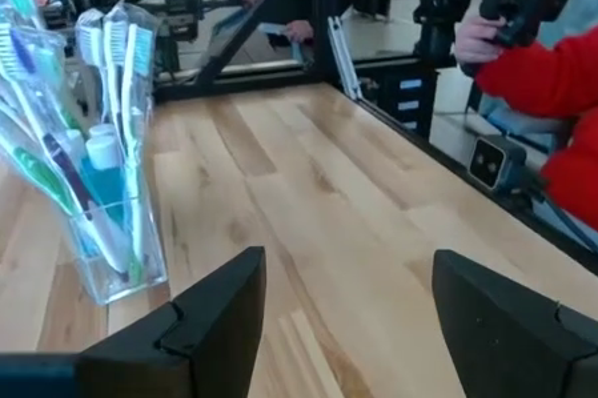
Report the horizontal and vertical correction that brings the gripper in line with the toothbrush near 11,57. Left 175 mm / up 48 mm
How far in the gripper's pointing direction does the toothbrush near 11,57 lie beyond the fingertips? ~151 mm
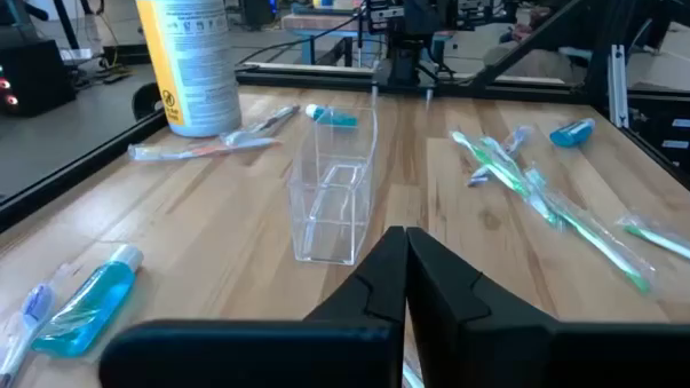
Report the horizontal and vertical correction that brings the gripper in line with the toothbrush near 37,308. Left 254 mm / down 122 mm
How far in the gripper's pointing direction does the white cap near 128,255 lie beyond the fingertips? ~178 mm
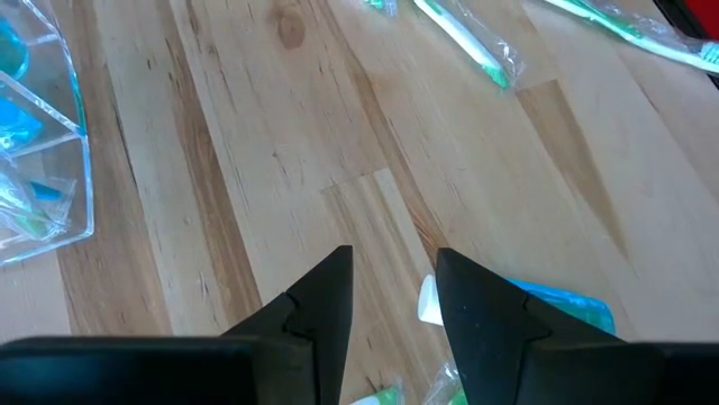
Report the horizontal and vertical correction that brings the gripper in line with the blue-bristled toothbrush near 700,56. Right 212 mm / up 66 mm
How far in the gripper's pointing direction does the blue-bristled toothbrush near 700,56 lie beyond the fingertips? ~162 mm
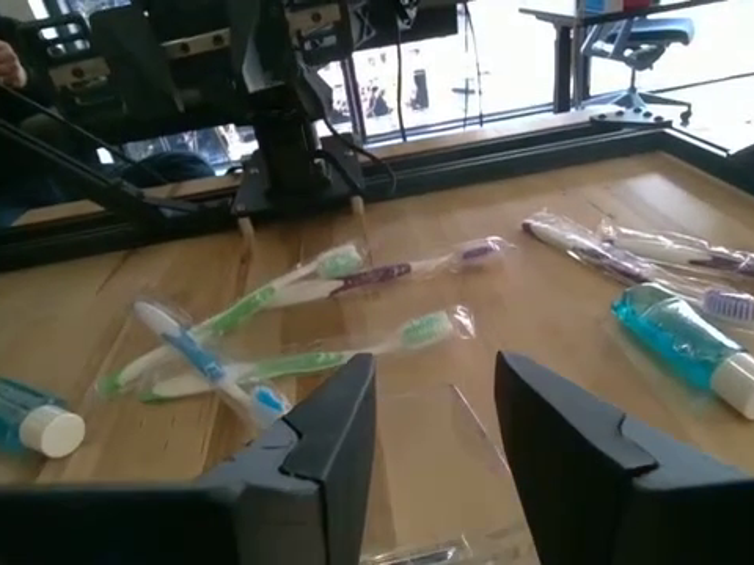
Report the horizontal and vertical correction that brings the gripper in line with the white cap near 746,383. Right 142 mm / down 62 mm
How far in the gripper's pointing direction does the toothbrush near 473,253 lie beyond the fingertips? ~267 mm
